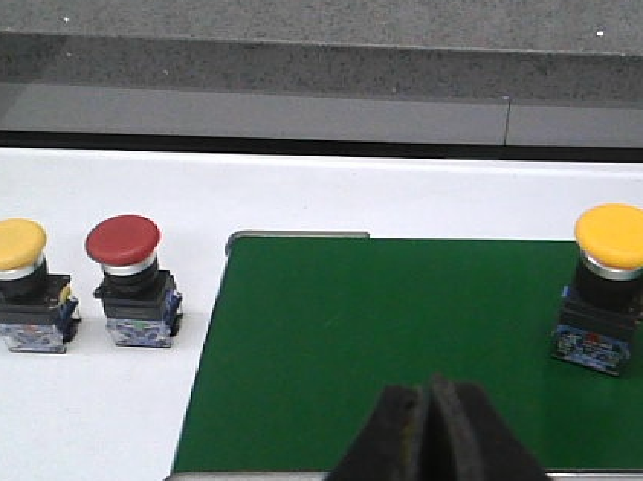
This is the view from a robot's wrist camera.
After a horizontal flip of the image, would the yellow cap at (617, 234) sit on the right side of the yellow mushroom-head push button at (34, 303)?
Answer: no
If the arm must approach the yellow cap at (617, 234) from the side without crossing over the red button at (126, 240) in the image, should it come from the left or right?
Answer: right
